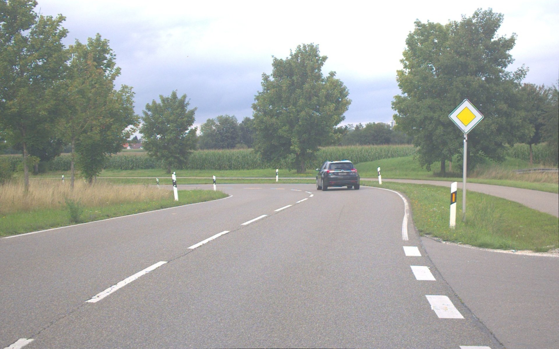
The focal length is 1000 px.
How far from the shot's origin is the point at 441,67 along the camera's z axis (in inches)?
2742

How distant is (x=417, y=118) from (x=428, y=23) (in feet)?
22.1

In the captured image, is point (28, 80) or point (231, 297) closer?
point (231, 297)

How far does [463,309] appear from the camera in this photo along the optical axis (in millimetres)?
10189

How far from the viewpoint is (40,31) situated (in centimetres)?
3352

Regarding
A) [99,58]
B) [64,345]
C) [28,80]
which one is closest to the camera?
[64,345]

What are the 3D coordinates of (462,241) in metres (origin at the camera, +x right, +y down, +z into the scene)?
(3.43, 1.30, 18.52)

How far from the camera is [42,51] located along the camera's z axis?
3408 centimetres

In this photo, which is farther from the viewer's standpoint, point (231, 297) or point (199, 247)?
point (199, 247)

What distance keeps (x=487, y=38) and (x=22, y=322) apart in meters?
62.5

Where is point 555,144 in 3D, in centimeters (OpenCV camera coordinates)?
(2179, -208, 7811)

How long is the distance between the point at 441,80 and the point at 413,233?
47.7 m

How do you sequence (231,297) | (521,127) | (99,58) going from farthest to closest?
(521,127) → (99,58) → (231,297)

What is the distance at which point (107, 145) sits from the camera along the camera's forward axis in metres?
47.9

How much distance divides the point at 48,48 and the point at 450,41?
4084 centimetres

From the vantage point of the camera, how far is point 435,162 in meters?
69.0

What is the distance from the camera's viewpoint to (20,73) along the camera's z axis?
3343 centimetres

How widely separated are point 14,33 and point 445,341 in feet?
91.0

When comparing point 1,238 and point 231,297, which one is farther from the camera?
point 1,238

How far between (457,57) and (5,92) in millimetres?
40330

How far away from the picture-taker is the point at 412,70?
69.8 metres

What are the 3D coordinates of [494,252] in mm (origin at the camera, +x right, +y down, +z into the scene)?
(3534, 1313, 16257)

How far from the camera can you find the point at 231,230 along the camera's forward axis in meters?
19.6
